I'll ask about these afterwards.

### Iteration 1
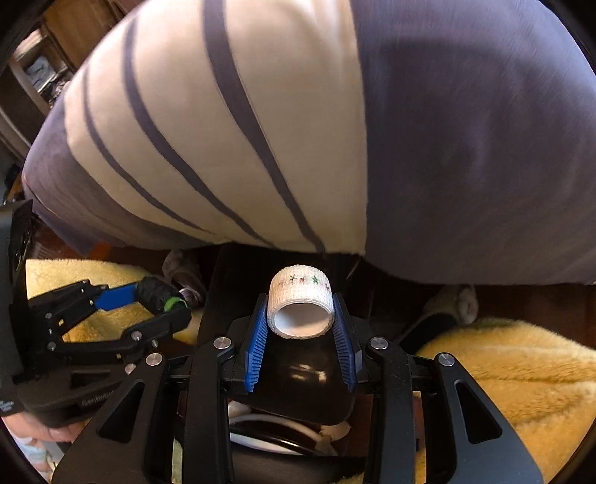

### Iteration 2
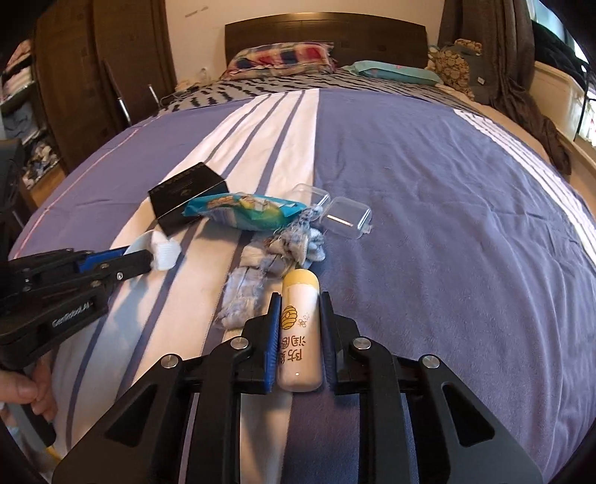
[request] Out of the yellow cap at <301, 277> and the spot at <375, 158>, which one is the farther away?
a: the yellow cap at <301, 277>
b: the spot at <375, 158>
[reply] b
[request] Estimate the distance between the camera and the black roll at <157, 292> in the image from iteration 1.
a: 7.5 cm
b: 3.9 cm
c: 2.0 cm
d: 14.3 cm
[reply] d
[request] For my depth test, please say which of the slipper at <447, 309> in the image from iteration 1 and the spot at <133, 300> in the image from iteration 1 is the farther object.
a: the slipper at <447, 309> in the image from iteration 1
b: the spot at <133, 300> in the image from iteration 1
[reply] a
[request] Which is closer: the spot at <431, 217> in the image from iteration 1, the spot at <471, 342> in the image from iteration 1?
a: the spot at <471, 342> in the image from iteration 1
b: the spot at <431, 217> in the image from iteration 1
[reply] b
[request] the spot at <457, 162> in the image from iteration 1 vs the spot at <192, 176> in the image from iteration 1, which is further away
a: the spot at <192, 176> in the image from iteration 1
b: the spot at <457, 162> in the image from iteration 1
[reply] a
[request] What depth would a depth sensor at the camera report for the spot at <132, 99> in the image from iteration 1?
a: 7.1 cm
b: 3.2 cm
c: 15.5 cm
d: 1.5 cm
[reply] a
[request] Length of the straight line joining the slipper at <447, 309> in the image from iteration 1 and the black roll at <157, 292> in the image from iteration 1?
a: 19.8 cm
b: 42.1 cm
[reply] b
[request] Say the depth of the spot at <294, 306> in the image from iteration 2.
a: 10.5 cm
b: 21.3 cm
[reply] a
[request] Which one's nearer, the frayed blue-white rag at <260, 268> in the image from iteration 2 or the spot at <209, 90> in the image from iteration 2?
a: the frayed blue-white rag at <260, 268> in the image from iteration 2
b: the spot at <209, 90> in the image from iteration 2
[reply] a
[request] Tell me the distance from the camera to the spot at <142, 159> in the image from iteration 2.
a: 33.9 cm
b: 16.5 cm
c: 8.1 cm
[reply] a
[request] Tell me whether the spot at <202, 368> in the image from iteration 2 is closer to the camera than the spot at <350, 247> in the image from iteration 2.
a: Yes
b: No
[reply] a
